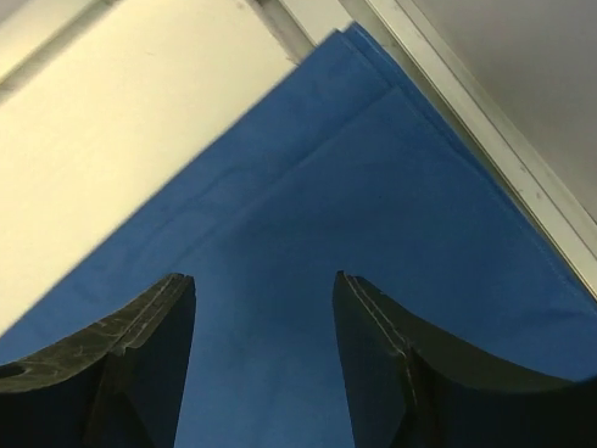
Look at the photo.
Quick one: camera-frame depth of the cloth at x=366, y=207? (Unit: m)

The cloth at x=366, y=207 appears at a camera distance of 0.191 metres.

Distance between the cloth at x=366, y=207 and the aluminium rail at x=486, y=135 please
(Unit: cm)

Taking depth into account, the cloth at x=366, y=207 and the aluminium rail at x=486, y=135 are 6.0 centimetres apart.

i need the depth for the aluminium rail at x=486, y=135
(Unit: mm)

The camera sees the aluminium rail at x=486, y=135 at a depth of 202 millimetres.

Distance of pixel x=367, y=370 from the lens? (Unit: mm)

Seen from the camera, pixel x=367, y=370 lies at a depth of 110 millimetres.

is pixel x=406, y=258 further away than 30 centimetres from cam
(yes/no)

No

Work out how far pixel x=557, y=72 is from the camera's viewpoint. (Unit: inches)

Pixel x=557, y=72 sits 6.5 inches from the camera.

